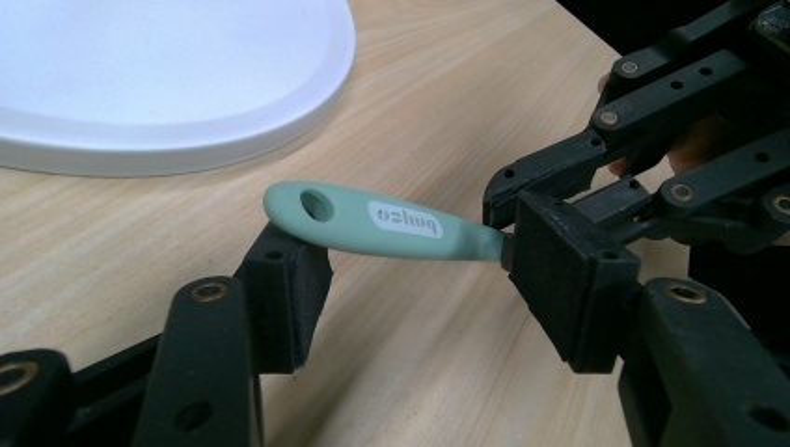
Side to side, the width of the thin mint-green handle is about 1.2 centimetres.
